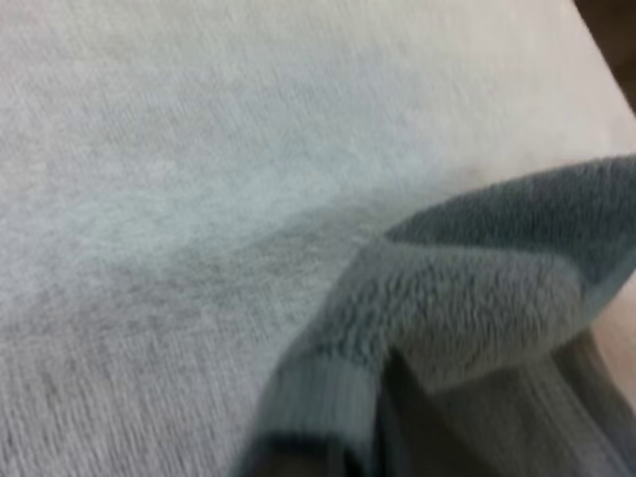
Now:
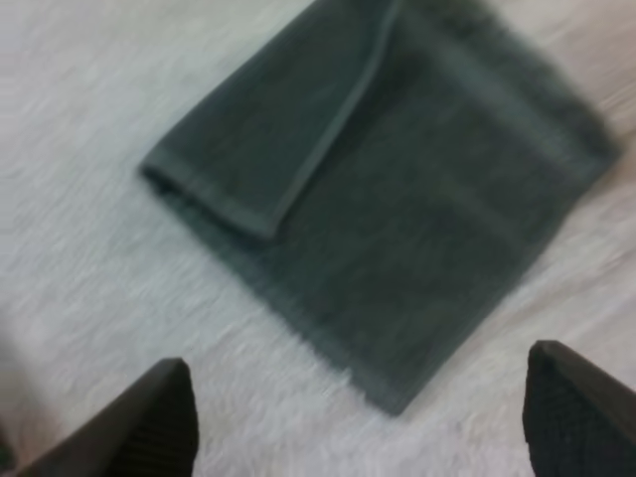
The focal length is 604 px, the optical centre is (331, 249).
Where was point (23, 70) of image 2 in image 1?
out of view
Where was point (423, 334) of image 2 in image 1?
out of view
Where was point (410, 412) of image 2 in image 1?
out of view
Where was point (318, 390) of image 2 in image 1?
out of view
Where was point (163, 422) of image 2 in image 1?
on the gripper
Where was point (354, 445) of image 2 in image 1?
out of view
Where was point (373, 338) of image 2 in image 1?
out of view
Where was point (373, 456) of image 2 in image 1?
out of view
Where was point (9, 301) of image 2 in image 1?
out of view
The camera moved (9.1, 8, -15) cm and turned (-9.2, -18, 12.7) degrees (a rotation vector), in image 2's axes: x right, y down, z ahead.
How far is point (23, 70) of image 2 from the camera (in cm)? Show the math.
Same point in image 1: out of view, so can't triangulate
Depth by eye ≈ 31.5 cm
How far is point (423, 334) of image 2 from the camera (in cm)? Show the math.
Same point in image 1: out of view, so can't triangulate
Depth by eye ≈ 32.0 cm
